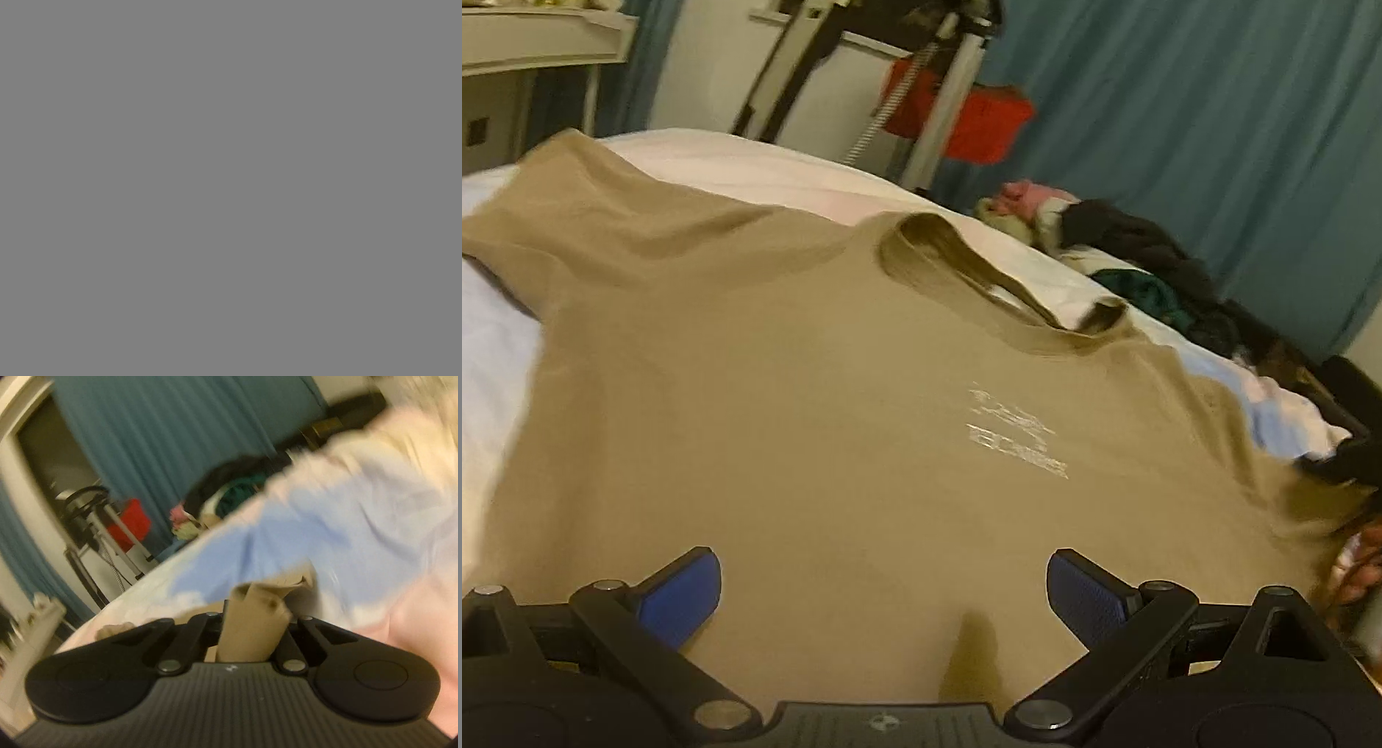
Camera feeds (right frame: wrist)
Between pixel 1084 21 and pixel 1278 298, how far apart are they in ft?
3.783

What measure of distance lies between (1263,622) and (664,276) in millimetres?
278

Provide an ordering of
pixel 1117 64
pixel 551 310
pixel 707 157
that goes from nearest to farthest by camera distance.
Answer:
pixel 551 310, pixel 707 157, pixel 1117 64

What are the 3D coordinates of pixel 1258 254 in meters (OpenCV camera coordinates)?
(1.162, -0.432, 1.618)

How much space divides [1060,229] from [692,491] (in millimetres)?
1255

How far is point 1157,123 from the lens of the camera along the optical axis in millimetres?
1462

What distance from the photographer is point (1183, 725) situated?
0.052m

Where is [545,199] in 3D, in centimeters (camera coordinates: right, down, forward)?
(-21.6, -10.8, 25.5)

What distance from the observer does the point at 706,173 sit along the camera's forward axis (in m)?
0.384

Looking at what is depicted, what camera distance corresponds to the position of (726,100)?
61.52 inches

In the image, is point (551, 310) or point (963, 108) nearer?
point (551, 310)

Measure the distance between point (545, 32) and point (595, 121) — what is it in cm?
54.4

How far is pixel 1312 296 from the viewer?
1.663 metres

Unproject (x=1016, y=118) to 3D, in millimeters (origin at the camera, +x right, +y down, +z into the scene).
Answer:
(227, -593, 1169)

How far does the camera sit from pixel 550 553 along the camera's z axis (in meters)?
0.119

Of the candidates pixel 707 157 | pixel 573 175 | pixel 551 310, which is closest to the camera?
pixel 551 310

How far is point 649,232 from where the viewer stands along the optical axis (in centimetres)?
27.0

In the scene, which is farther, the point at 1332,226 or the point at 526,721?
the point at 1332,226

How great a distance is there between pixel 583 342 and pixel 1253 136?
1.900m

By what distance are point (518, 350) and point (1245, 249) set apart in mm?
1962

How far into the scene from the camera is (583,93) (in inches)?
52.81

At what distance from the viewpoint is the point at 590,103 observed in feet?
4.358

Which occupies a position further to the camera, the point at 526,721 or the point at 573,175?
the point at 573,175
